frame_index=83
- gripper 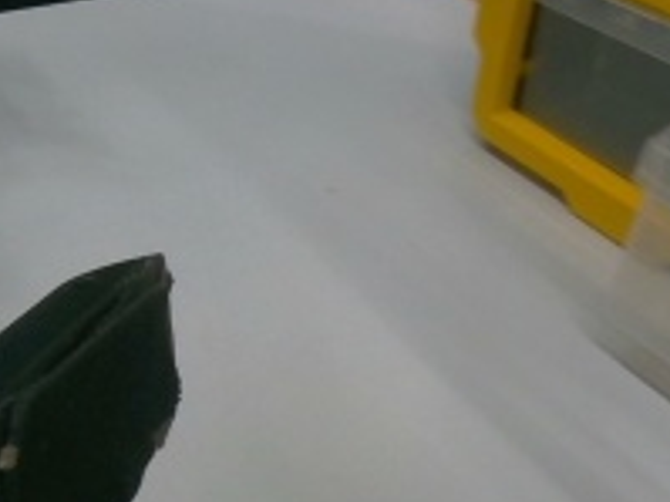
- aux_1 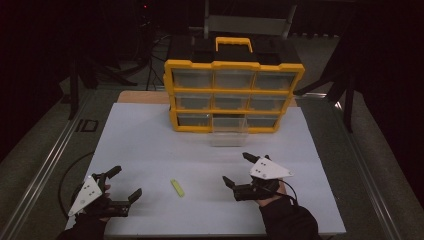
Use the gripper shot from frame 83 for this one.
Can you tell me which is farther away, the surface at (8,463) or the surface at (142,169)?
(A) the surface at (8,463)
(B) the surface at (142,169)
B
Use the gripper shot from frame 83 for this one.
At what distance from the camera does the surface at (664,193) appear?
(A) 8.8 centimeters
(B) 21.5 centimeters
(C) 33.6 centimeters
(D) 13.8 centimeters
B
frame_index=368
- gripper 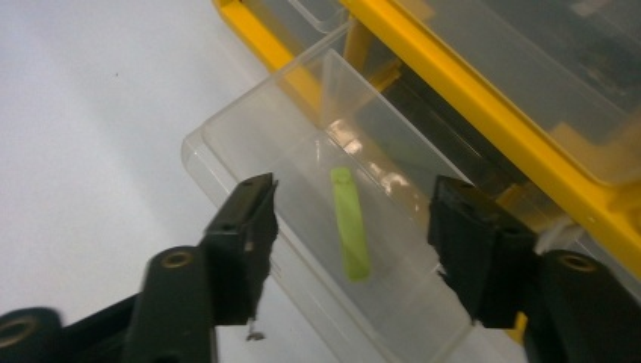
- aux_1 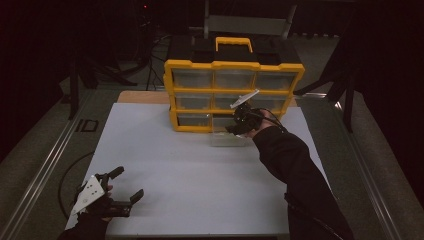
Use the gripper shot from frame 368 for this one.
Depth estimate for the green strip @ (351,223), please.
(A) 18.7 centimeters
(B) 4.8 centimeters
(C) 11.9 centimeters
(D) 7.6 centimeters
A
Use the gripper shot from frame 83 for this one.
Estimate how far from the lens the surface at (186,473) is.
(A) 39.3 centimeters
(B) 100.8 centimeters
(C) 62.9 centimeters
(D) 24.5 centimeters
D
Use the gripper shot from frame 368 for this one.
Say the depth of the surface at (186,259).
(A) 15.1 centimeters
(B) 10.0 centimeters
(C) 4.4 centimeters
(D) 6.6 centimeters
D
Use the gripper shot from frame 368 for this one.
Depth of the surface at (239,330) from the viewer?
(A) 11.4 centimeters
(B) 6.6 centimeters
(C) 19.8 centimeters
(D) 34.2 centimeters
C
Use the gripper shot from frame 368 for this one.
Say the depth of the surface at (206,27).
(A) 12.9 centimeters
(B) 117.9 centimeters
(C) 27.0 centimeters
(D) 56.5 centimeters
C
